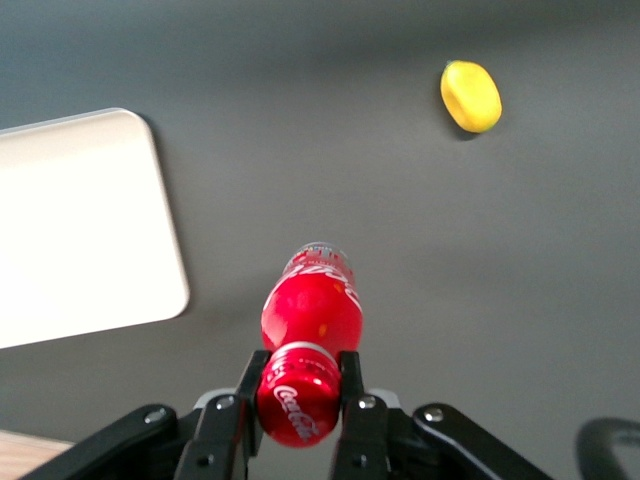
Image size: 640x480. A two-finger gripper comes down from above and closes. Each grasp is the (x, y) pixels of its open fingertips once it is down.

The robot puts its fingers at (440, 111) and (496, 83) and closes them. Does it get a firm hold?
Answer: Yes

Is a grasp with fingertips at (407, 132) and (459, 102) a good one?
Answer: No

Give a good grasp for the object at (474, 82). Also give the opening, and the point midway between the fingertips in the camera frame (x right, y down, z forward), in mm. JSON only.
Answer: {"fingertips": [[438, 116], [495, 77]], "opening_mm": 81, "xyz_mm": [171, -172, 459]}

